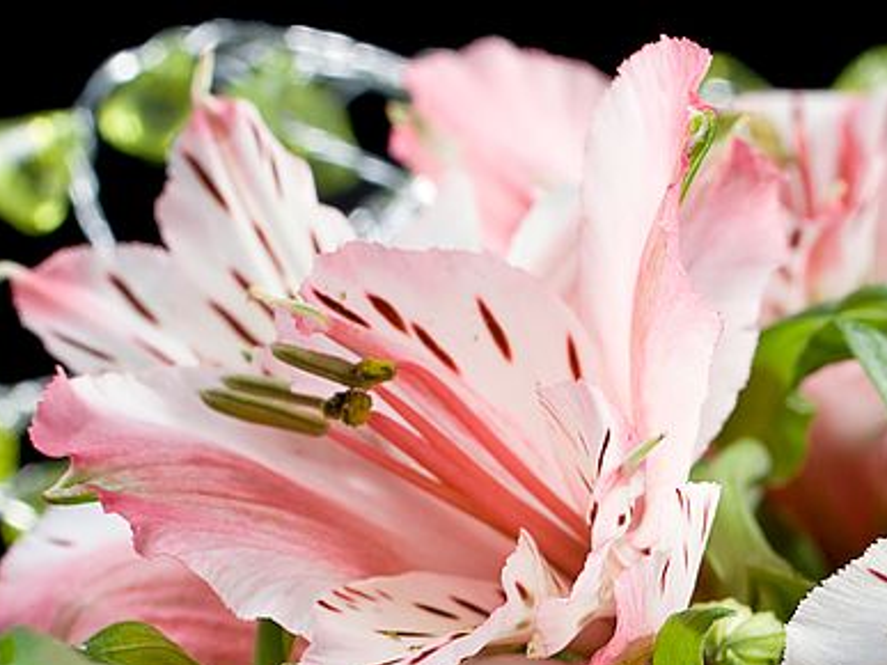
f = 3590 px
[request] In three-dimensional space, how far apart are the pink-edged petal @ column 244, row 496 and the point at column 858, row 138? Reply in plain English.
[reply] In the real scene, the pink-edged petal @ column 244, row 496 and the point at column 858, row 138 are separated by 11.1 centimeters, point to point.
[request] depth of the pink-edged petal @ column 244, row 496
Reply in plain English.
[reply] The camera sees the pink-edged petal @ column 244, row 496 at a depth of 26.7 centimeters.
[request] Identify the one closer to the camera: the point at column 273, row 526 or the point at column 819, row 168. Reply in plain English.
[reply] Of the point at column 273, row 526 and the point at column 819, row 168, the one in front from the camera's view is the point at column 273, row 526.
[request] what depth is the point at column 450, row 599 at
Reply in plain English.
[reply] Measured from the camera, the point at column 450, row 599 is 26.7 centimeters away.
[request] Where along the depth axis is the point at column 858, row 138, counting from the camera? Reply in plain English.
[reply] Looking through the camera, the point at column 858, row 138 is about 35.8 centimeters away.
